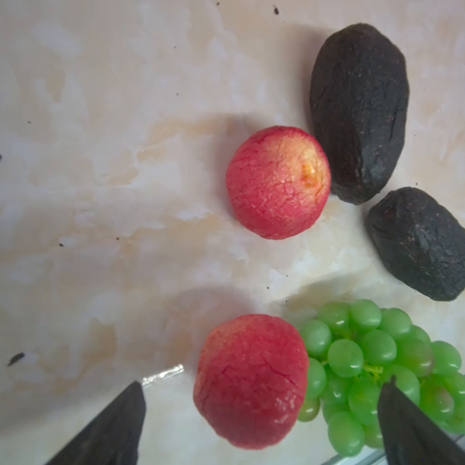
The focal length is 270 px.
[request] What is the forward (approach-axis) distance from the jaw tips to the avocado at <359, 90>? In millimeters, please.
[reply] about 99 mm
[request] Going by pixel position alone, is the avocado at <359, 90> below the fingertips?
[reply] no
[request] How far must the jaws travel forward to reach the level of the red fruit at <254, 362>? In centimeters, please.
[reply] about 2.0 cm
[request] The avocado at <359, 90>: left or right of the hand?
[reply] right
